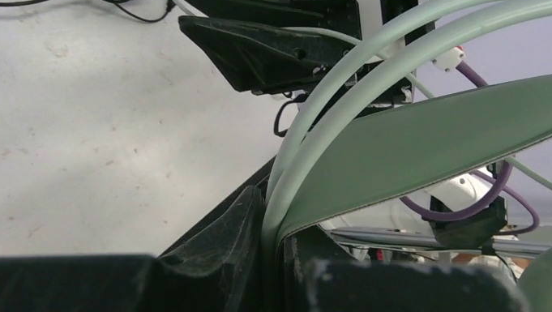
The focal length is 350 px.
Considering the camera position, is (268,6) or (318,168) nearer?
(318,168)

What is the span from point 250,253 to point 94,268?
0.180ft

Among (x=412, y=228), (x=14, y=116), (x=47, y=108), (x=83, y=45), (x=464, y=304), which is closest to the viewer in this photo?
(x=464, y=304)

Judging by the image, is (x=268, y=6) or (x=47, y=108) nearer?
(x=268, y=6)

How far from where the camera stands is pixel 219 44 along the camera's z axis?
9.45 inches

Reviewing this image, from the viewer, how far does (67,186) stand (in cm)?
41.7

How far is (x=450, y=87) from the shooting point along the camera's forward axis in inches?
29.64

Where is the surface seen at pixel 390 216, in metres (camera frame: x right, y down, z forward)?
(0.184, 0.098, 0.557)

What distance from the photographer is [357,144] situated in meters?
0.109

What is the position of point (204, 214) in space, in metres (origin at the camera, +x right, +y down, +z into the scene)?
(-0.121, 0.100, 0.603)

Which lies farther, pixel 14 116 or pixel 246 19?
pixel 14 116

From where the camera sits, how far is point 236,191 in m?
0.670

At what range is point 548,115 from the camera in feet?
0.313

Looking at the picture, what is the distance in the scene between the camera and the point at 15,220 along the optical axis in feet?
1.222

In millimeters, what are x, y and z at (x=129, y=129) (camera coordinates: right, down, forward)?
(-202, -37, 489)

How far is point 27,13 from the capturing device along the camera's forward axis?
0.388 metres

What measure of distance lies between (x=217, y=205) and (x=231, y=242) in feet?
1.824

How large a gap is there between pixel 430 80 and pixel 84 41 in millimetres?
669

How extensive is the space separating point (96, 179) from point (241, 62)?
292 mm

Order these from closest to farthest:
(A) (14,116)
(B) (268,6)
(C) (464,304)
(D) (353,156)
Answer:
(C) (464,304) < (D) (353,156) < (B) (268,6) < (A) (14,116)

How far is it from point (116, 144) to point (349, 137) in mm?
429

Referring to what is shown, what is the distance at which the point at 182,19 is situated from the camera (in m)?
0.219

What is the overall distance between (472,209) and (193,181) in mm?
409
